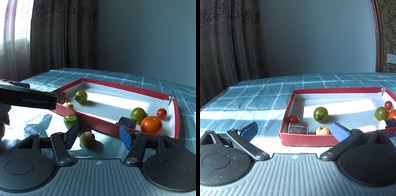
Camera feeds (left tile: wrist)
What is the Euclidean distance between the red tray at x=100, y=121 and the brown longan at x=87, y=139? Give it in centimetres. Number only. 4.1
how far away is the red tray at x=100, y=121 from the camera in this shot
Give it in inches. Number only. 7.7
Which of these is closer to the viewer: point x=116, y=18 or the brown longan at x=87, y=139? brown longan at x=87, y=139
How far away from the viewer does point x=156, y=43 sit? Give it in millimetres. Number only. 894
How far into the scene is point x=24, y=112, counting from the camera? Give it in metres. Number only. 0.254
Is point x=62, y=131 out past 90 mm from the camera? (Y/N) Y.
